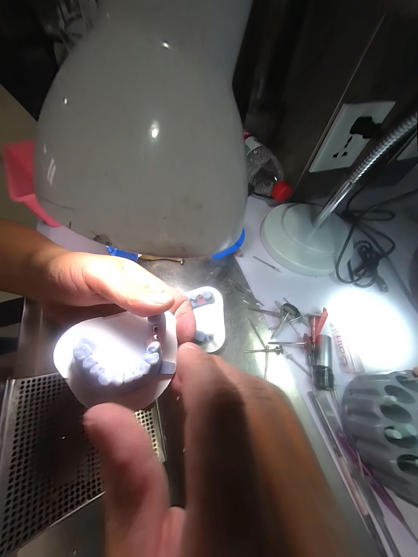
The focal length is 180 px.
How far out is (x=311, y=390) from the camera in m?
0.206

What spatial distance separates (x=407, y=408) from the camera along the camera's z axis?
15.4 centimetres

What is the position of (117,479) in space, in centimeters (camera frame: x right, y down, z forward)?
(-3.4, 7.4, 6.8)

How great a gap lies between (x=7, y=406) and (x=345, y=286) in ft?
1.290

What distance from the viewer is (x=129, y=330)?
0.468ft

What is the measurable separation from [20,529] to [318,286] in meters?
0.358

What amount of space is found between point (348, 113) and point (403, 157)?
21.9cm

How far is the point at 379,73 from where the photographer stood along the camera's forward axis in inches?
18.47

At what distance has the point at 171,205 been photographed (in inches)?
2.88

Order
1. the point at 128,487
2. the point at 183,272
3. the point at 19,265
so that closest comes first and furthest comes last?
the point at 128,487 < the point at 19,265 < the point at 183,272

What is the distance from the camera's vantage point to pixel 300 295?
270mm

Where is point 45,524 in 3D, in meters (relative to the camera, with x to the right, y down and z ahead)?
(-0.110, 0.165, 0.124)

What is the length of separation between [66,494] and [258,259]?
12.11 inches

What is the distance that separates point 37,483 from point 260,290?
0.887ft

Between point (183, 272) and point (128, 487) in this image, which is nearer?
point (128, 487)

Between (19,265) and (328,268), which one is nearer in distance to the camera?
(19,265)

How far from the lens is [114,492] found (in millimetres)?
67

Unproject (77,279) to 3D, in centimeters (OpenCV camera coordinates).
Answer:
(-8.7, 0.1, 12.2)

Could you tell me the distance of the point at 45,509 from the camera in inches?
4.97

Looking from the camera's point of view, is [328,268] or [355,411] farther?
[328,268]

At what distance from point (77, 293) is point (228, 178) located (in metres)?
0.125

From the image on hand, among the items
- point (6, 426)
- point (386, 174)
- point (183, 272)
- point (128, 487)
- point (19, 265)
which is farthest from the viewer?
point (386, 174)

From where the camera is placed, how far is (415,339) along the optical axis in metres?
0.251
